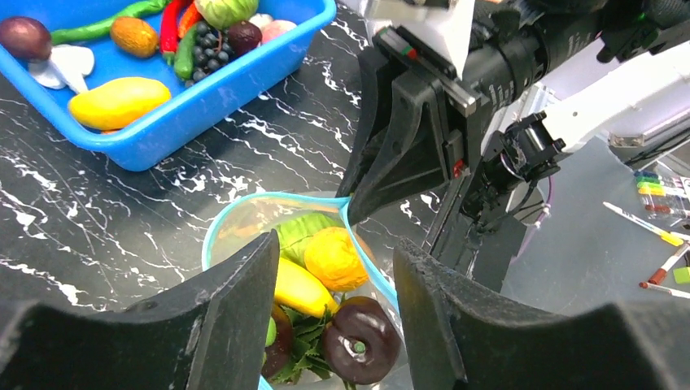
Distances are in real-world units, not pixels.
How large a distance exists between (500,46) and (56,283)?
0.494 metres

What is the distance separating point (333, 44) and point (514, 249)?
1.573ft

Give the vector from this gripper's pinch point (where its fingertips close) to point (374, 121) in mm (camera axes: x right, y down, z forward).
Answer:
(25, -68, 74)

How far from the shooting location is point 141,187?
46.3 cm

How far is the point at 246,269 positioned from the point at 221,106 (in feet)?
1.423

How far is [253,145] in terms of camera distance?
1.729 feet

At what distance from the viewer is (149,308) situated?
0.244 ft

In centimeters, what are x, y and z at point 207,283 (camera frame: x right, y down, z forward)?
(-3.5, 2.3, 9.3)

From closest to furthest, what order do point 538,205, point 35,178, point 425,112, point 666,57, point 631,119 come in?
point 425,112 < point 666,57 < point 35,178 < point 538,205 < point 631,119

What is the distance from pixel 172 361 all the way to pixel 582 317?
0.206 feet

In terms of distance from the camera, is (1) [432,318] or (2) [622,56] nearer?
(1) [432,318]

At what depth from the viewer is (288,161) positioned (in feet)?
1.741

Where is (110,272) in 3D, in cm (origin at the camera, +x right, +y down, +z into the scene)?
(-27.1, 8.8, 41.3)

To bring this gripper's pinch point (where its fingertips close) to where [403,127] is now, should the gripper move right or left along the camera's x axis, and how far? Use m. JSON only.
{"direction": "right", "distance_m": 0.039}

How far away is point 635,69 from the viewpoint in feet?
1.302

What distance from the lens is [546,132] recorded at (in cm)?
46.9

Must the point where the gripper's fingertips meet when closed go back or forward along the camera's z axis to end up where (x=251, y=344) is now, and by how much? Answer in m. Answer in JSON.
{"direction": "back", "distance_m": 0.038}

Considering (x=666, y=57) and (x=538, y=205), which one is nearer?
(x=666, y=57)

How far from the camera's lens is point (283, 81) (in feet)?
1.937

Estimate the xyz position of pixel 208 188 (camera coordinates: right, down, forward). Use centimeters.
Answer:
(-17.9, -1.3, 48.4)

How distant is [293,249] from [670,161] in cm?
85.3

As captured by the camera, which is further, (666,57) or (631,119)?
(631,119)

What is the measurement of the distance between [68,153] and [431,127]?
19.06 inches

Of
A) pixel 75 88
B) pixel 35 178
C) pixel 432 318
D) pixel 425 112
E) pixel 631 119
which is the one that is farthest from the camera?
pixel 631 119

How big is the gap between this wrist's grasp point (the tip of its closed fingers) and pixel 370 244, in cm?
36.3

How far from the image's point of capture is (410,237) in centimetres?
52.8

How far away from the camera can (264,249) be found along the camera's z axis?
0.130m
